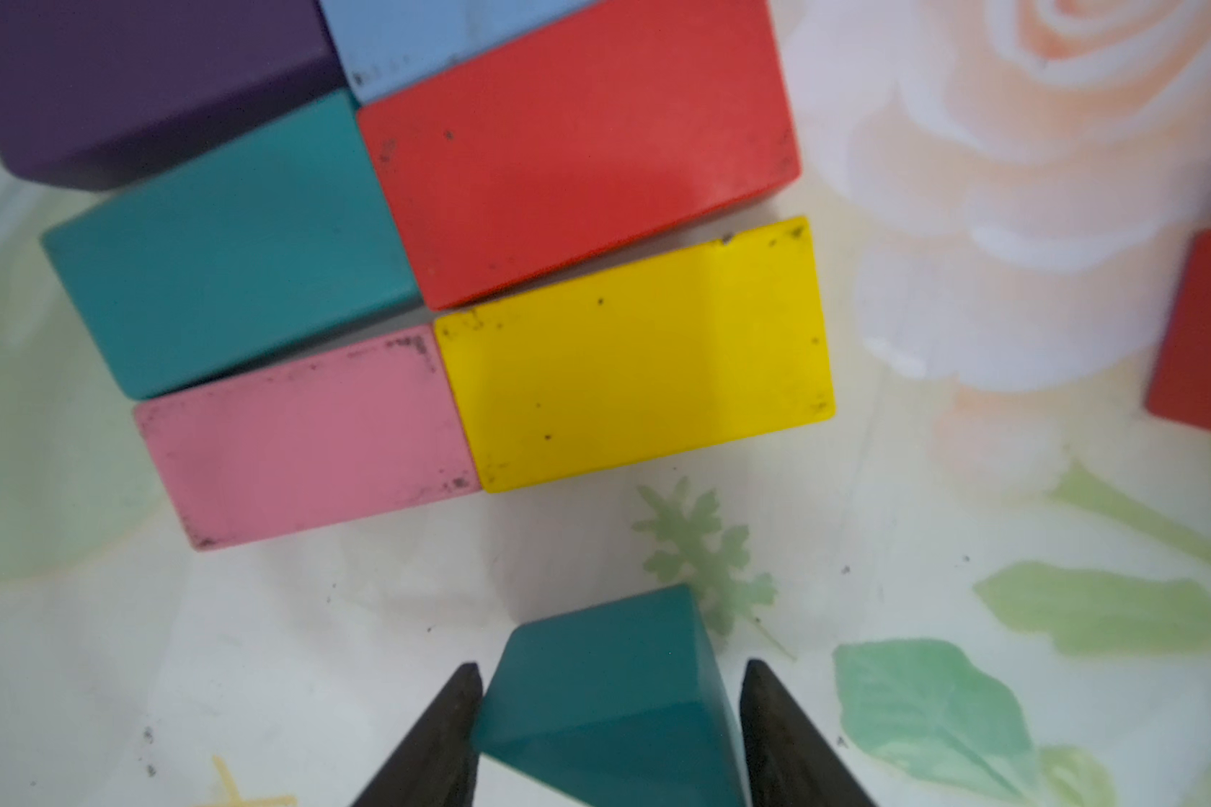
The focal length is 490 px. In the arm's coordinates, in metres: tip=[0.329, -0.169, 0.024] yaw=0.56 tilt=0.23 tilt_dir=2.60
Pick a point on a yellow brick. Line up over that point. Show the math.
Yellow brick: pixel (662, 355)
Spot straight below the gripper: (617, 692)
Offset right in the image ≈ 0.008 m
Offset up in the image ≈ 0.062 m
Image right, in the arm's axes = (cos(yaw), sin(yaw)) = (cos(0.56), sin(0.56)) = (0.847, 0.531)
Image up, in the arm's axes = (-sin(yaw), cos(yaw)) = (-0.531, 0.847)
Move = offset right × image right + offset up × image up = 0.008 × (0.847, 0.531) + 0.062 × (-0.531, 0.847) = (-0.026, 0.057) m
Goal = tip + move = (0.329, -0.169) + (-0.026, 0.057) = (0.303, -0.112) m
Distance to move = √((-0.026)² + 0.057²) = 0.063 m
Already lined up (within 0.02 m)? 0.063 ≥ 0.02, so no
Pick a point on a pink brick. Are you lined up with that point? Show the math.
Pink brick: pixel (326, 439)
Spot straight below the gripper: (617, 692)
Offset right in the image ≈ -0.050 m
Offset up in the image ≈ 0.048 m
Image right, in the arm's axes = (cos(yaw), sin(yaw)) = (cos(0.56), sin(0.56)) = (0.847, 0.531)
Image up, in the arm's axes = (-sin(yaw), cos(yaw)) = (-0.531, 0.847)
Move = offset right × image right + offset up × image up = -0.050 × (0.847, 0.531) + 0.048 × (-0.531, 0.847) = (-0.068, 0.014) m
Goal = tip + move = (0.329, -0.169) + (-0.068, 0.014) = (0.261, -0.155) m
Distance to move = √((-0.068)² + 0.014²) = 0.069 m
Lined up (within 0.02 m)? 0.069 ≥ 0.02, so no
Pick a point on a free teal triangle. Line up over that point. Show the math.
Free teal triangle: pixel (605, 712)
Spot straight below the gripper: (617, 692)
Offset right in the image ≈ 0.001 m
Offset up in the image ≈ 0.013 m (as if seen from straight overhead; perspective puts the point's pixel below the landing spot)
Image right, in the arm's axes = (cos(yaw), sin(yaw)) = (cos(0.56), sin(0.56)) = (0.847, 0.531)
Image up, in the arm's axes = (-sin(yaw), cos(yaw)) = (-0.531, 0.847)
Move = offset right × image right + offset up × image up = 0.001 × (0.847, 0.531) + 0.013 × (-0.531, 0.847) = (-0.006, 0.012) m
Goal = tip + move = (0.329, -0.169) + (-0.006, 0.012) = (0.323, -0.157) m
Distance to move = √((-0.006)² + 0.012²) = 0.013 m
Already lined up (within 0.02 m)? 0.013 < 0.02, so yes
